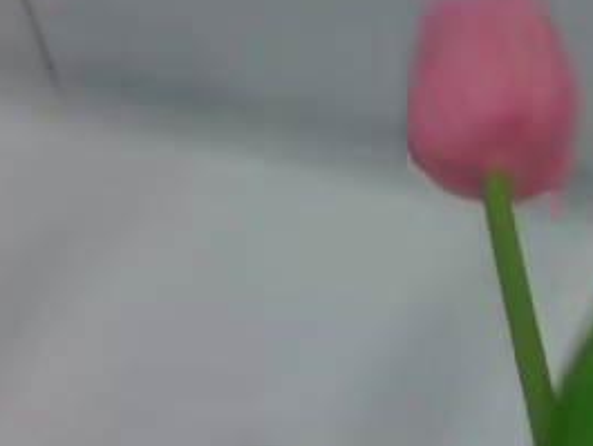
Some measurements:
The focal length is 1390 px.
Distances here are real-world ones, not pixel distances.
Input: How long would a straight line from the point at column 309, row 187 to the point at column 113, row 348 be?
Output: Roughly 92 millimetres.
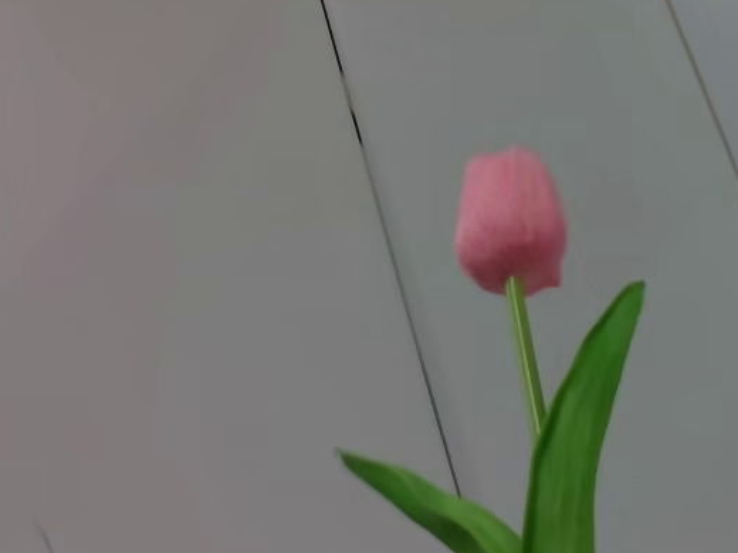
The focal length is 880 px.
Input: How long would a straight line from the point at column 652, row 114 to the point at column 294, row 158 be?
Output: Roughly 316 millimetres.
